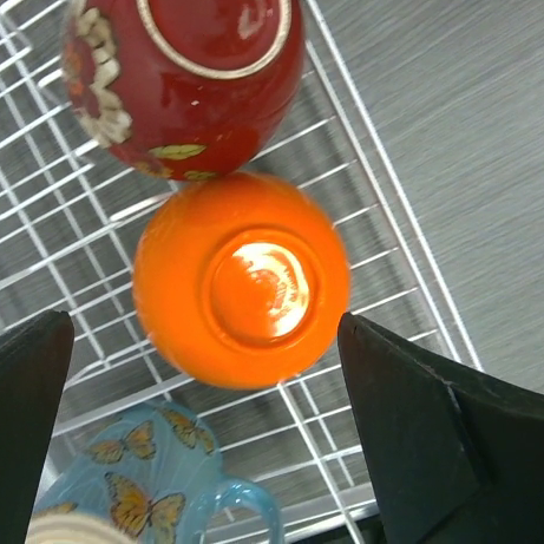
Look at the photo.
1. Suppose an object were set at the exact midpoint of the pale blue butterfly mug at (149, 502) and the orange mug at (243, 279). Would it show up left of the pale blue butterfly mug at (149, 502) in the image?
no
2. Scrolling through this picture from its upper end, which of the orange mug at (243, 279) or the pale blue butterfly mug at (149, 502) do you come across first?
the orange mug
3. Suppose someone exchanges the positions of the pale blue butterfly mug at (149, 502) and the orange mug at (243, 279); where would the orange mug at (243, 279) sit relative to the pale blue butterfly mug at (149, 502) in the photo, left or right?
left
